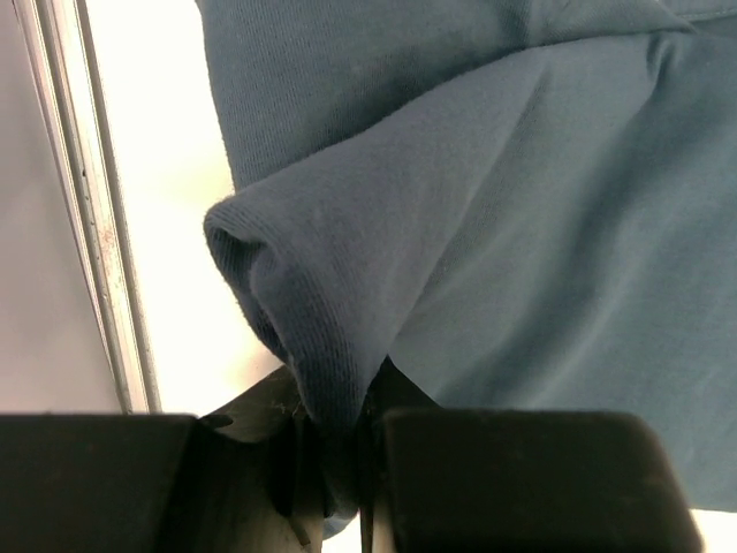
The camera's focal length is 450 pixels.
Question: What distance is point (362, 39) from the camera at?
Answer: Roughly 5.7 in from the viewpoint.

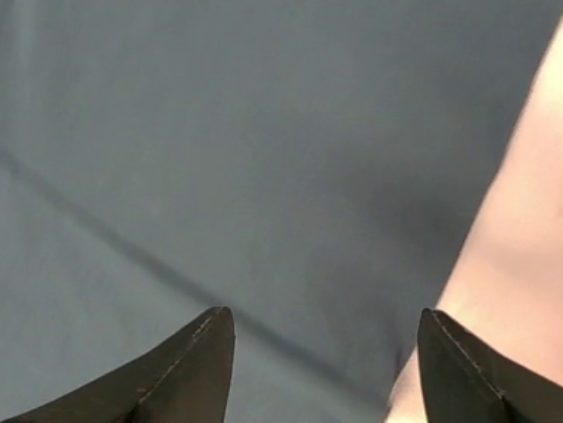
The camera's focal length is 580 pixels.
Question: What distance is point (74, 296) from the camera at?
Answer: Roughly 9.5 in from the viewpoint.

